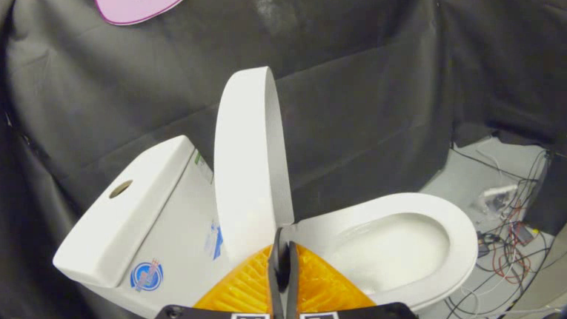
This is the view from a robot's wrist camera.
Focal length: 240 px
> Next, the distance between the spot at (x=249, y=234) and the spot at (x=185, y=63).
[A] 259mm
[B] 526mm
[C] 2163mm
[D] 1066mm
[B]
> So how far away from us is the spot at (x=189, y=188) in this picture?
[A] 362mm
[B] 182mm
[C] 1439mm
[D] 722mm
[A]
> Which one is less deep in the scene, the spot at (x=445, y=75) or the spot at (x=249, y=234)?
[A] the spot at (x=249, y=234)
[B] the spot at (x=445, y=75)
[A]
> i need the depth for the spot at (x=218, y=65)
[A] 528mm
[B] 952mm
[A]
